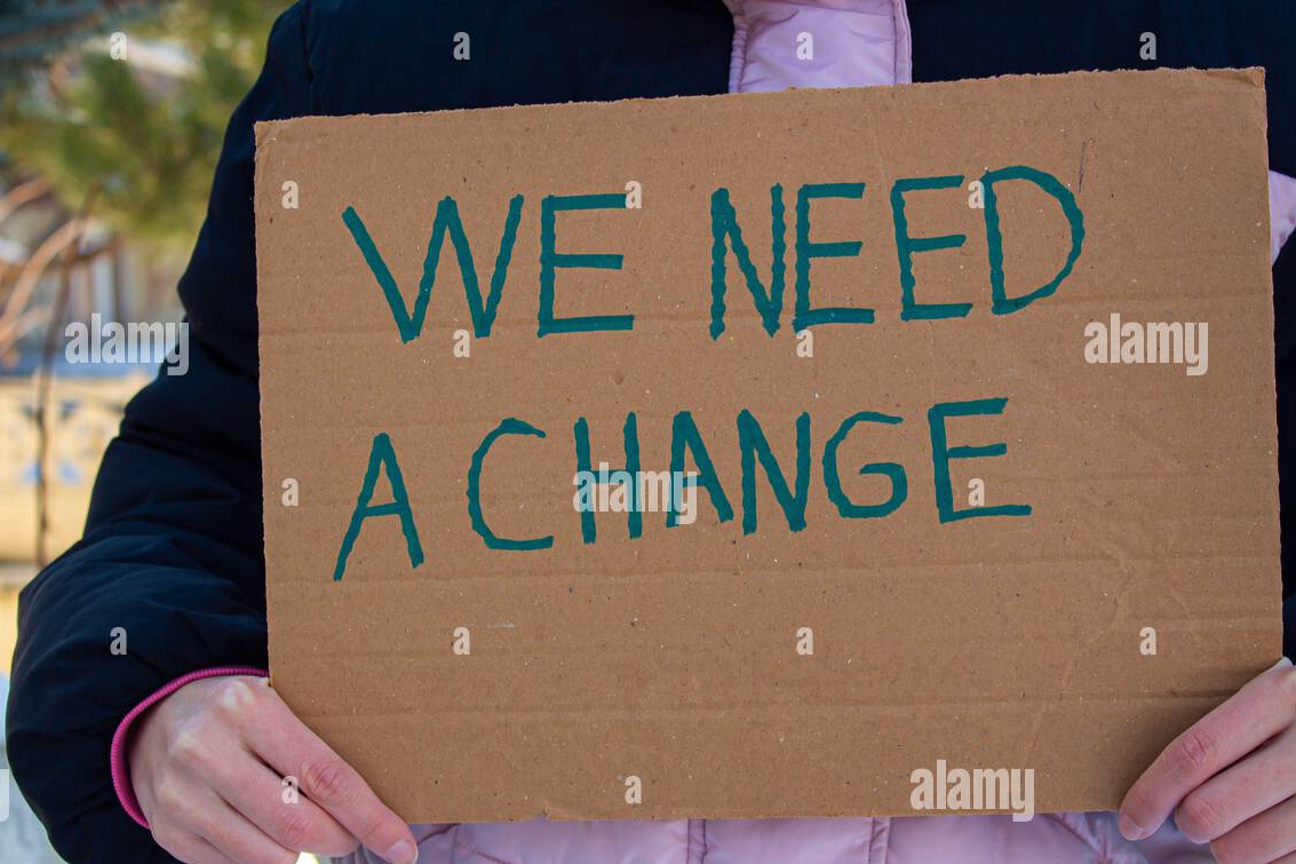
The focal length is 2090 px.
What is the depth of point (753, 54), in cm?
88.1
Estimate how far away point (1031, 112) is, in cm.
83.2
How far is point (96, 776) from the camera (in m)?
0.88
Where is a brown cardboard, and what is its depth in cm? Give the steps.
Pixel: (709, 584)
Endpoints: (271, 494), (1267, 405)
Apparent size = √((1267 − 271)² + (494 − 405)²) = 1000 px
Real size ≈ 40.5 cm
Distance from the camera = focal length × real size / apparent size = 2090 × 40.5 / 1000 = 84.6 cm
